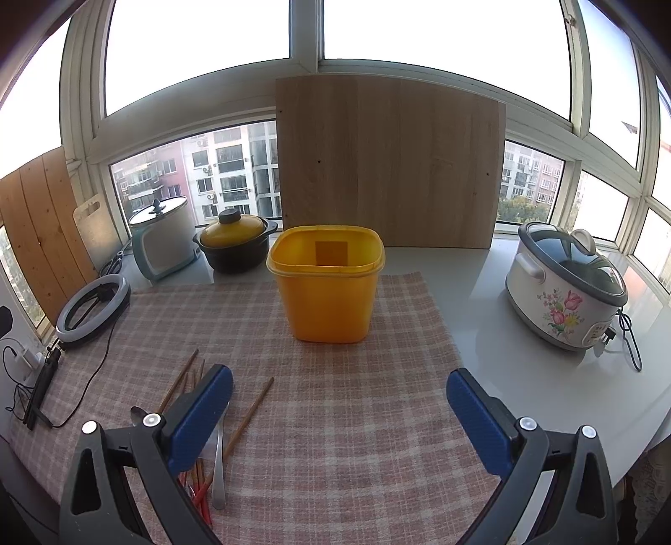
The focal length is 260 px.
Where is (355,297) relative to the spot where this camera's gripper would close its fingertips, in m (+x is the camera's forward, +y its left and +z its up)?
(0.190, -0.021, 0.029)

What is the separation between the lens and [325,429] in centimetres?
27.9

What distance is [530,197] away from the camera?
2.219 feet

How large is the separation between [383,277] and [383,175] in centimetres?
23.3

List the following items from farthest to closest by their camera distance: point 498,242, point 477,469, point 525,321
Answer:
point 498,242 > point 525,321 > point 477,469

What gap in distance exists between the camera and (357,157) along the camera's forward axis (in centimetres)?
51.0

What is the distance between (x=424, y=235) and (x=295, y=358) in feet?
1.446

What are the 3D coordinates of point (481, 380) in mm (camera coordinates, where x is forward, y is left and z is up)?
(319, -210, -130)

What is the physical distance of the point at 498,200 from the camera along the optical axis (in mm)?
560

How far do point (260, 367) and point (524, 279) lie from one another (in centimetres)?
46.4

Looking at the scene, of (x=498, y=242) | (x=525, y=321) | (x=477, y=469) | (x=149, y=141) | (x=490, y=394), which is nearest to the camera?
(x=477, y=469)

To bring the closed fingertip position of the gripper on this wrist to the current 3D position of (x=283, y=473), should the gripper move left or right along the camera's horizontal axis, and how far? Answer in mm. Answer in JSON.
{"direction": "left", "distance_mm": 62}

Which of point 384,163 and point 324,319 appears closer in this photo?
point 324,319

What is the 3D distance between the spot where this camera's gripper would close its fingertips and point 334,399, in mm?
210

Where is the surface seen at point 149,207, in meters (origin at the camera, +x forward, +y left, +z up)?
(0.542, 0.516, 0.232)

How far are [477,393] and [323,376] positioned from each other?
0.279m

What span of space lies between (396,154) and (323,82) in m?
0.231

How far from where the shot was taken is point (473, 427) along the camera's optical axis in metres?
0.078

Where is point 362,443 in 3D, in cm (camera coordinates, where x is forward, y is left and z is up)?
(26.4, -2.9, -17.7)

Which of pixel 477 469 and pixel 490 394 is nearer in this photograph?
pixel 477 469

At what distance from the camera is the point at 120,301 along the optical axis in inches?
16.86

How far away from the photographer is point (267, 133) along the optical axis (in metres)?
0.561

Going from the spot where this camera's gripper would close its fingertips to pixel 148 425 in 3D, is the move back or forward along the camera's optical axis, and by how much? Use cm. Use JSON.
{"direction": "back", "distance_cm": 7.0}

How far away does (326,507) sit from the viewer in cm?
20.1

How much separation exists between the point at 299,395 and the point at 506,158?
33.50 inches

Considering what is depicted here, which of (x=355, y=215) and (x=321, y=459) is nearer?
(x=321, y=459)

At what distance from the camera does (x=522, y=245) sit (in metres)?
0.371
